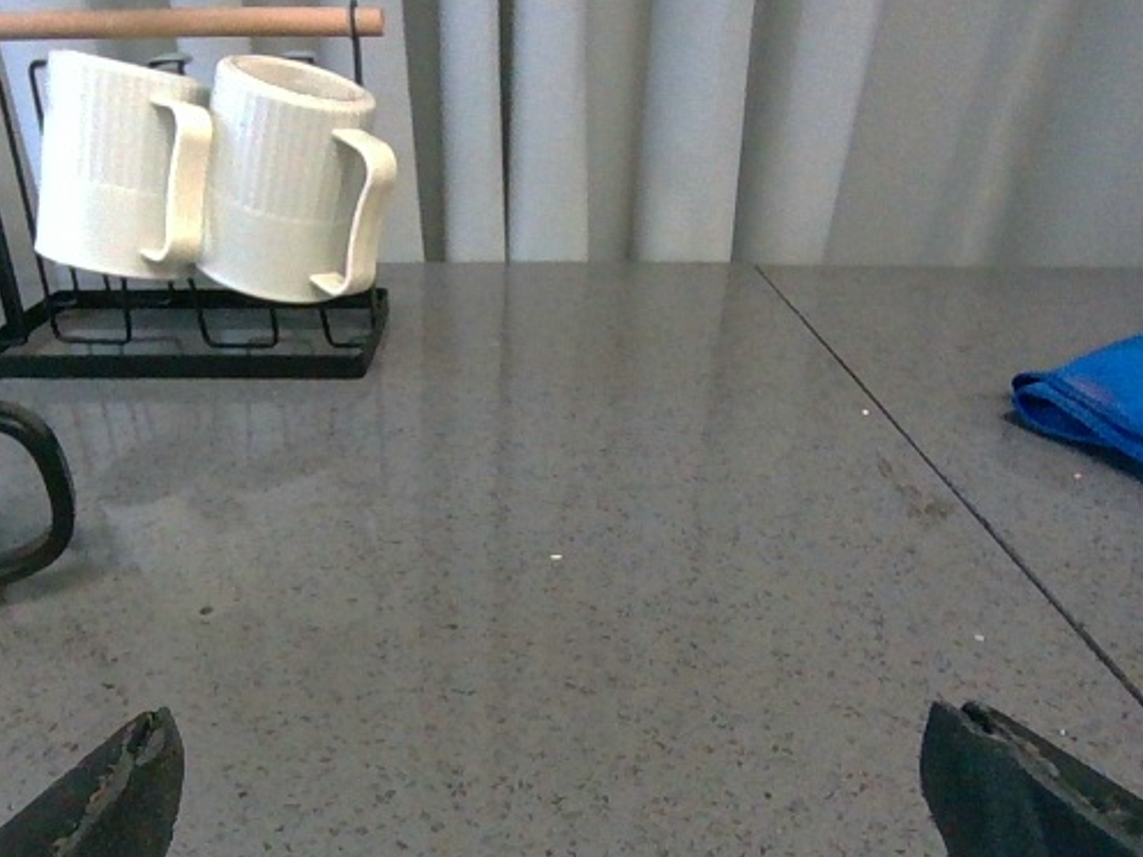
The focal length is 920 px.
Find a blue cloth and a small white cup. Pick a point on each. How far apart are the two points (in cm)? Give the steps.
Blue cloth: at (1118, 397), depth ≈ 39.6 cm
Small white cup: at (123, 153), depth ≈ 43.2 cm
Difference in the image plane ≈ 46.3 cm
Depth difference = 43.2 - 39.6 = 3.6 cm
Straight-line distance = √(difference in the image plane² + depth difference²) = √(46.3² + 3.6²) = 46.4 cm
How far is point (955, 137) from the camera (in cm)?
70.0
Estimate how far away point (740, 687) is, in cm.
27.5
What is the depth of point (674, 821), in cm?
23.1
